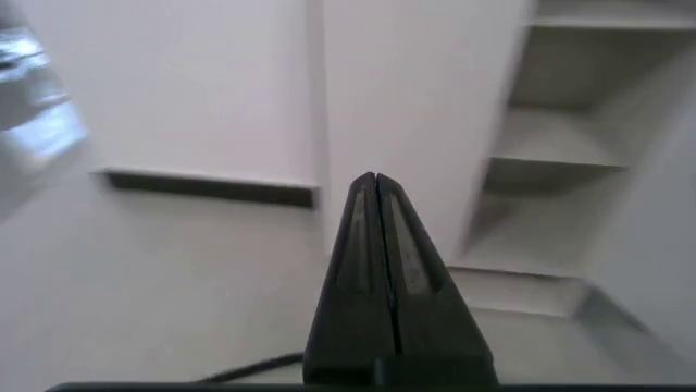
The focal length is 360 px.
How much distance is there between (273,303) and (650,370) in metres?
0.615

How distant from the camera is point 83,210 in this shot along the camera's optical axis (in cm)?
77.4

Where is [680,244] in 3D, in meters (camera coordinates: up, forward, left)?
(-0.051, 0.414, -0.391)

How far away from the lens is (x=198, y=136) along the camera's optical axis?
718mm

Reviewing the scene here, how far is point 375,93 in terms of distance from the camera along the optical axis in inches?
15.36

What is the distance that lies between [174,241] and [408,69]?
58.6 centimetres

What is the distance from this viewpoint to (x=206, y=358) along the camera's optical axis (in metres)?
0.548

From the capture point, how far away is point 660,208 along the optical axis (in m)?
0.420

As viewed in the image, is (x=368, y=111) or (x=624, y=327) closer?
(x=368, y=111)

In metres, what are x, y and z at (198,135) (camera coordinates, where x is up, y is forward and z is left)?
(0.133, 0.716, 0.304)

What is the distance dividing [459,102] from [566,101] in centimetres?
29.8

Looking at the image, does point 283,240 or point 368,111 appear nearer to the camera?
point 368,111

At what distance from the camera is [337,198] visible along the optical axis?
19.51 inches

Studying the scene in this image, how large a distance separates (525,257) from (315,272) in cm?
36.5

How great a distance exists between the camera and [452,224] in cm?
50.8

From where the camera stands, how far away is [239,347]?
562mm

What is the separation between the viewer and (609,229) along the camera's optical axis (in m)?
0.482

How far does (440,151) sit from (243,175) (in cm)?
48.3

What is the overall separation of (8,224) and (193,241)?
1.352ft

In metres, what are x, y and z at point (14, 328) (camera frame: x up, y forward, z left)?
(-0.211, 0.584, 0.556)

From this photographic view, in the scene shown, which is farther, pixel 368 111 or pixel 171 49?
pixel 171 49
